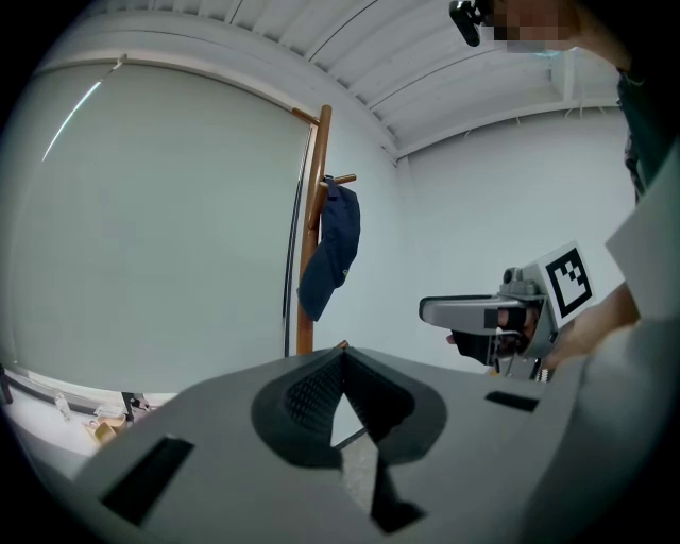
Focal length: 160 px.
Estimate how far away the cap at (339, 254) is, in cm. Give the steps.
True size ≈ 6.5 cm
Edges: (316, 248), (354, 258)
Size in the image = √((354 - 316)² + (258 - 248)²) = 39 px
Distance = focal length · true size / size in the image = 160 · 6.5 / 39 = 26.7 cm
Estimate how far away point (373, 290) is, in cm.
107.9
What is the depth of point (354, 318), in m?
0.964
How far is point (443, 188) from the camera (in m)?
1.134
